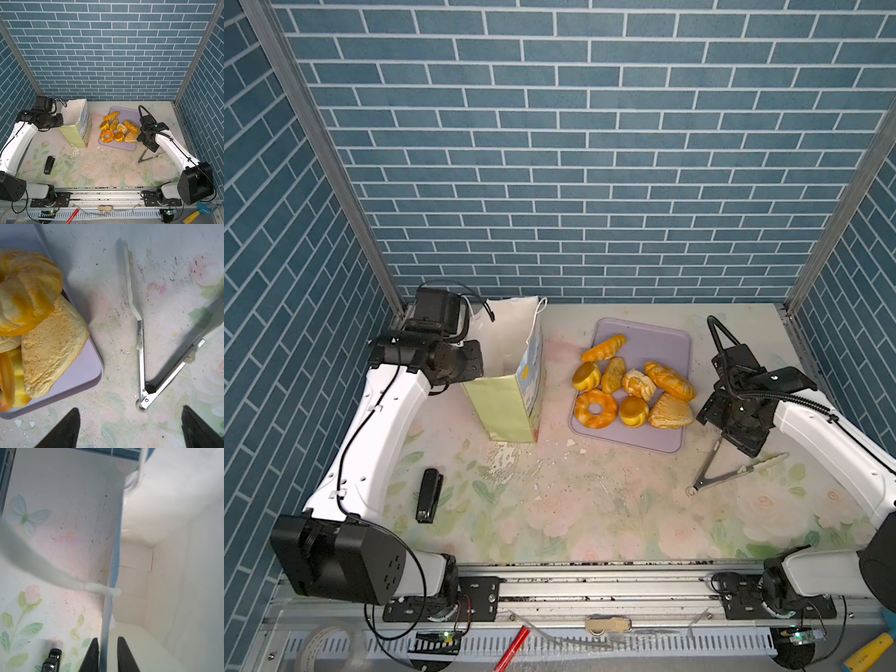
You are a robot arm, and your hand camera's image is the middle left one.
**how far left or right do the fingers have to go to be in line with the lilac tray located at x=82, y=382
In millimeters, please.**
Best guess: 83 mm left.

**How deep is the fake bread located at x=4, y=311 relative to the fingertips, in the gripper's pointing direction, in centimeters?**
5.3 cm or so.

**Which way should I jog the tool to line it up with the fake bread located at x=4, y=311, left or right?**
Left, I think.

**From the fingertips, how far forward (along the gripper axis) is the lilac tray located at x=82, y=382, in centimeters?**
It's 11.5 cm.

